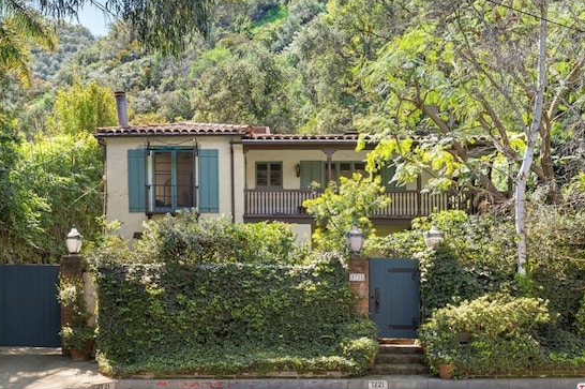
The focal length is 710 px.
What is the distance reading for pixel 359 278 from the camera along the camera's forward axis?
1292 centimetres

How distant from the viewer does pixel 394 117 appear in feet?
54.0

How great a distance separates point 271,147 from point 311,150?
76.0 inches

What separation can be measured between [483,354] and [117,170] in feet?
47.8

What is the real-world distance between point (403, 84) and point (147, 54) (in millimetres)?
5979

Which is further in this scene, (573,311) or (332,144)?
(332,144)

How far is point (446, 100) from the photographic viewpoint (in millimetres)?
15351

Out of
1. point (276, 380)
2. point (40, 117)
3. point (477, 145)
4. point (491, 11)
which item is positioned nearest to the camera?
point (276, 380)

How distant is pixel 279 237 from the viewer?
1381 centimetres

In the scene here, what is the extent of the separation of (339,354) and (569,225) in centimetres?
482

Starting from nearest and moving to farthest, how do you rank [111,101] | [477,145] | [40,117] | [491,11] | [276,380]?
[276,380]
[491,11]
[477,145]
[111,101]
[40,117]

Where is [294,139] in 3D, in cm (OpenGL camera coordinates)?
(5, 173, -2251)

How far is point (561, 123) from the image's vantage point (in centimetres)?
1594

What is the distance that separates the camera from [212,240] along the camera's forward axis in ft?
42.6

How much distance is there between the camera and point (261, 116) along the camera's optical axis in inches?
1430

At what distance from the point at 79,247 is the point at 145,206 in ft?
30.9

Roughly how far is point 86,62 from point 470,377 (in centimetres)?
6588

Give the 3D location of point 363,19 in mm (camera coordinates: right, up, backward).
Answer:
(3272, 8025, -32705)

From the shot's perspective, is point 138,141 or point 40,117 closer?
point 138,141

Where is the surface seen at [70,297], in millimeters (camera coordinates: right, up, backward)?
(-4058, -1877, -12938)

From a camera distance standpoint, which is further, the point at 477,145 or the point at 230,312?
the point at 477,145

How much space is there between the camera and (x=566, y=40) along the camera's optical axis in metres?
13.9

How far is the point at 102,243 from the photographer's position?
1370 cm
